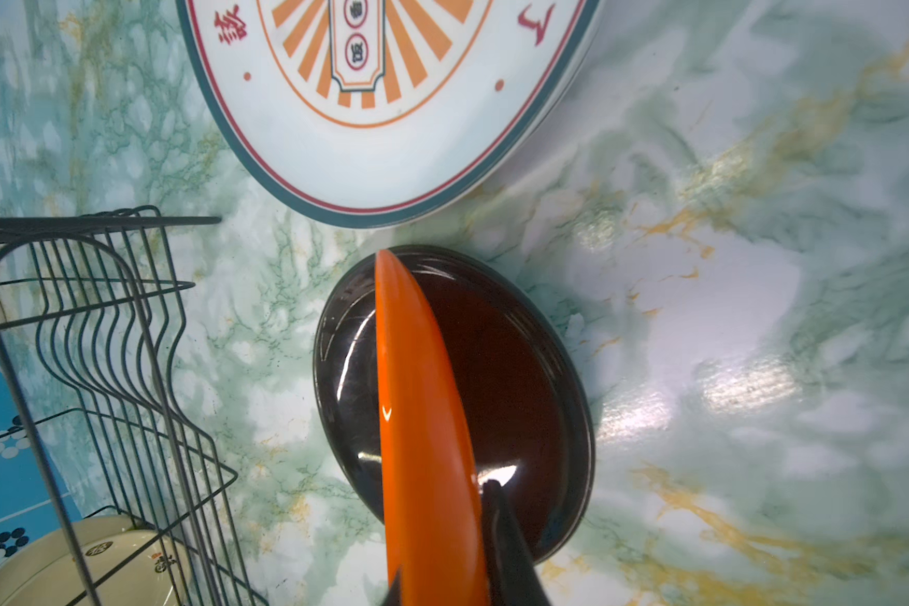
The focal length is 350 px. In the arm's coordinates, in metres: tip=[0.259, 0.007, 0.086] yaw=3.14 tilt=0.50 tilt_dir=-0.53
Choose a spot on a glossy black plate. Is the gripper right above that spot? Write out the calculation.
Glossy black plate: pixel (521, 392)
Going straight down, the gripper lands at: (511, 410)
Offset right in the picture ≈ 0.005 m
Offset up in the picture ≈ 0.009 m
Picture right, in the arm's axes = (cos(yaw), sin(yaw)) = (cos(3.14), sin(3.14)) = (-1.000, 0.002)
Picture up, in the arm's axes = (-sin(yaw), cos(yaw)) = (-0.002, -1.000)
Move = offset right · picture right + offset up · picture up = 0.005 · (-1.000, 0.002) + 0.009 · (-0.002, -1.000) = (-0.005, -0.009) m
New position = tip + move = (0.259, 0.007) + (-0.005, -0.009) = (0.254, -0.002) m
Distance to move = √((-0.005)² + (-0.009)²) = 0.010 m
Lined up (within 0.02 m)? 0.010 < 0.02, so yes
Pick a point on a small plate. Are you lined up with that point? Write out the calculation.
Small plate: pixel (372, 102)
Going straight down, the gripper lands at: (511, 410)
Offset right in the picture ≈ -0.056 m
Offset up in the picture ≈ 0.111 m
Picture right, in the arm's axes = (cos(yaw), sin(yaw)) = (cos(3.14), sin(3.14)) = (-1.000, 0.002)
Picture up, in the arm's axes = (-sin(yaw), cos(yaw)) = (-0.002, -1.000)
Move = offset right · picture right + offset up · picture up = -0.056 · (-1.000, 0.002) + 0.111 · (-0.002, -1.000) = (0.056, -0.111) m
New position = tip + move = (0.259, 0.007) + (0.056, -0.111) = (0.315, -0.104) m
Distance to move = √(0.056² + (-0.111)²) = 0.124 m
Lined up (within 0.02 m)? 0.124 ≥ 0.02, so no
